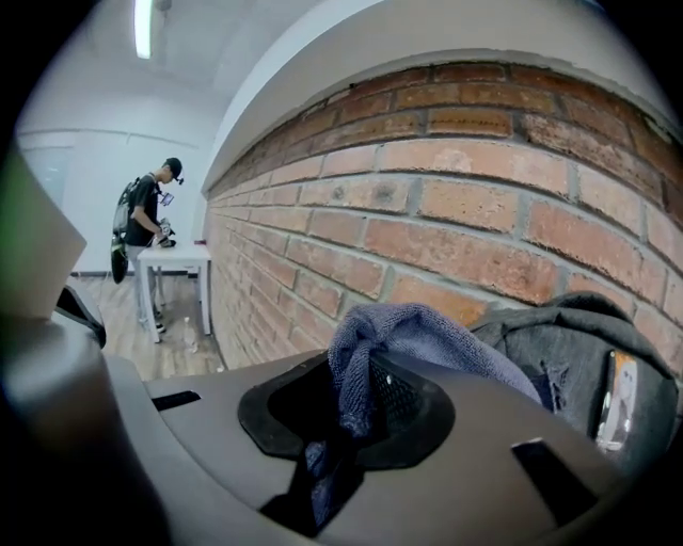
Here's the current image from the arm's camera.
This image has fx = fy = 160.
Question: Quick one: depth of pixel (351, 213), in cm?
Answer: 23.4 cm.

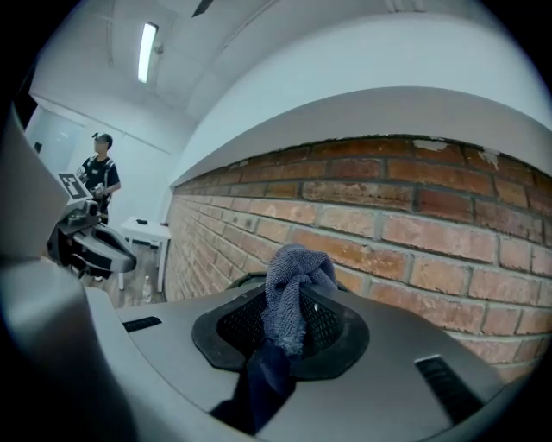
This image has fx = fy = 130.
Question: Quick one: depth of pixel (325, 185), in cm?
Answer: 27.9 cm.

